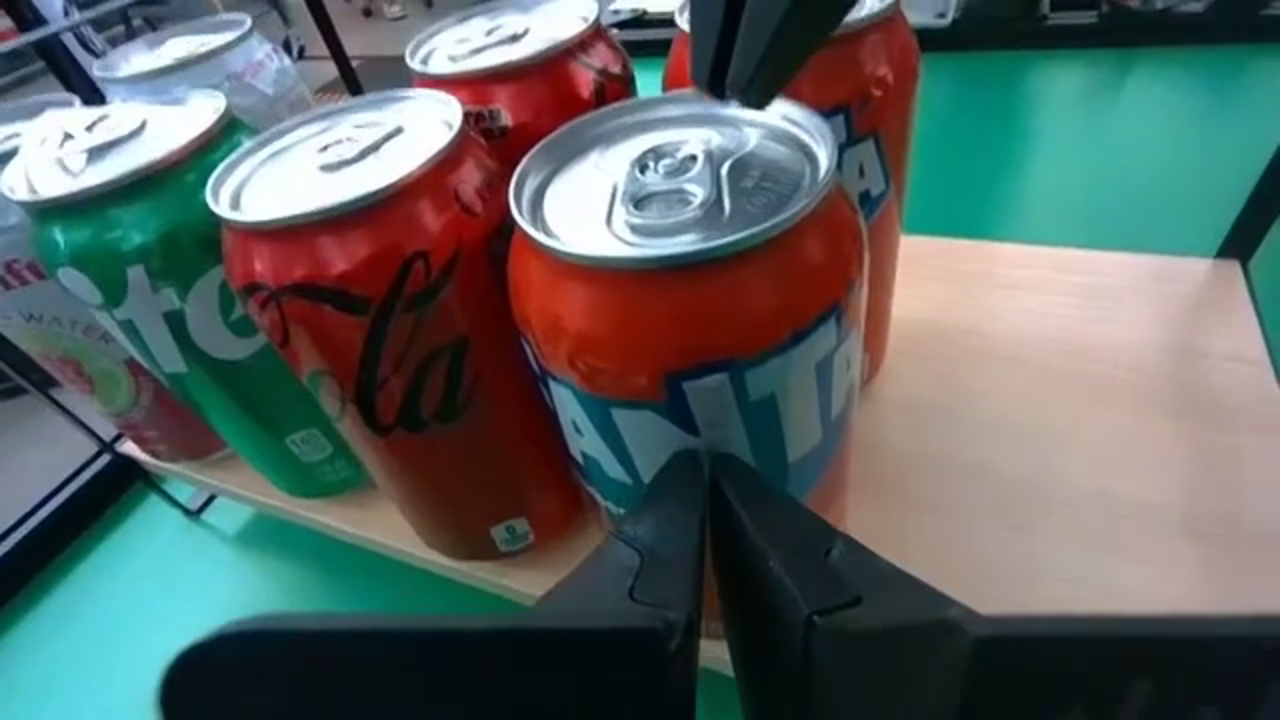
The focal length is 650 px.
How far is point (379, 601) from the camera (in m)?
0.249
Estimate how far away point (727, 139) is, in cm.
11.1
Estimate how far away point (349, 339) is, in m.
0.130
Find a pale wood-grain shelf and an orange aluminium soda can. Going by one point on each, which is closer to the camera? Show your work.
Pale wood-grain shelf: pixel (1059, 419), depth ≈ 20.1 cm
Orange aluminium soda can: pixel (689, 301), depth ≈ 9.3 cm
Depths: 9.3 < 20.1
Closer to the camera: orange aluminium soda can
